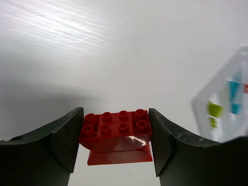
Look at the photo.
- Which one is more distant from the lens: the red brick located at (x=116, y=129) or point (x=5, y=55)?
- Point (x=5, y=55) is more distant.
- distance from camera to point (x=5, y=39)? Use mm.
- 169 mm.
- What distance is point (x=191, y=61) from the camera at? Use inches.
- About 13.7 in.
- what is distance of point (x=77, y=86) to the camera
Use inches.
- 9.0 in.
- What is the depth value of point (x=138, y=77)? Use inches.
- Close to 11.1 in.
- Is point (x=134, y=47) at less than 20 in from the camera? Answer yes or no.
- yes
